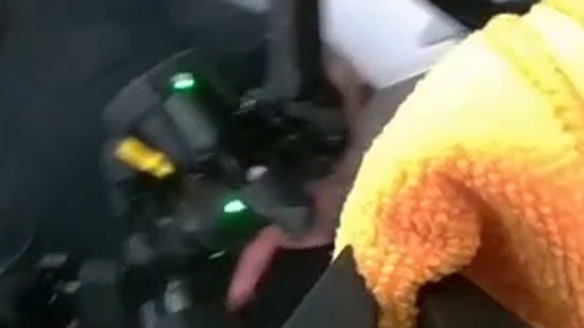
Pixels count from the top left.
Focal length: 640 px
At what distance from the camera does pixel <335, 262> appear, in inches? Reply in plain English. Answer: Looks like 3.8 inches.
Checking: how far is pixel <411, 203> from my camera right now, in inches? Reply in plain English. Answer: I'd estimate 3.4 inches.
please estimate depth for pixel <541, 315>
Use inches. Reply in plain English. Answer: I'd estimate 3.6 inches.
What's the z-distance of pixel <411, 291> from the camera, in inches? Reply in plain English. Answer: 3.4 inches.
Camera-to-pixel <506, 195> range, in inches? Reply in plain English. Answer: Looks like 3.4 inches.
